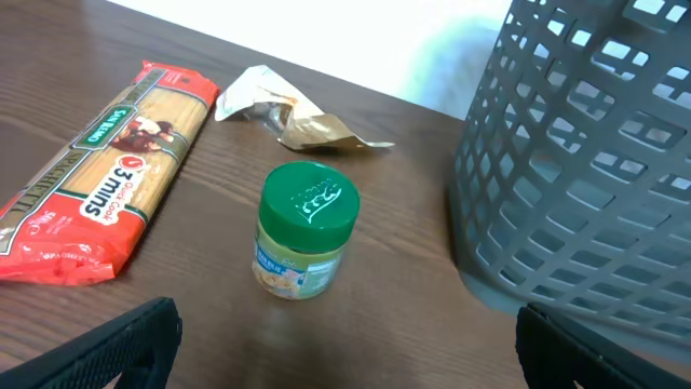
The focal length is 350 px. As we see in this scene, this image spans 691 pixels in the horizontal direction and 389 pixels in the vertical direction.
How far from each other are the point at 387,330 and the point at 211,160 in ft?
0.778

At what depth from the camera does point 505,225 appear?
0.257 m

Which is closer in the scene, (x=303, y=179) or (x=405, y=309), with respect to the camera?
(x=303, y=179)

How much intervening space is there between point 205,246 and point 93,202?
0.272 ft

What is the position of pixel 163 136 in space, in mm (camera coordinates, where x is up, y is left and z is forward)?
(55, 172, 326)

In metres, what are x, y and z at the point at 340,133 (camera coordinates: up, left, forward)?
(0.066, 0.008, 0.377)

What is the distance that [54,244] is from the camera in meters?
0.216

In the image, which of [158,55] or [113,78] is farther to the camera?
[158,55]

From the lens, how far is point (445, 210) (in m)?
0.403

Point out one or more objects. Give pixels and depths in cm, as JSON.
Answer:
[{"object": "small jar", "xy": [308, 233], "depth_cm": 21.1}]

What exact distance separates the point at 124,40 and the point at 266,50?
0.210 meters

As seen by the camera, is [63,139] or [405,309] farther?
[63,139]

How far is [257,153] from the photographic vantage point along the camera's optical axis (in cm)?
38.6

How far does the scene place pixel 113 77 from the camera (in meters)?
0.425

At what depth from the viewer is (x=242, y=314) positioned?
24.6cm

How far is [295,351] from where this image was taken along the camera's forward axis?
23.6 centimetres

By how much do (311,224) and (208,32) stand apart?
1.767ft

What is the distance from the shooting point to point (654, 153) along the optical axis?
178mm
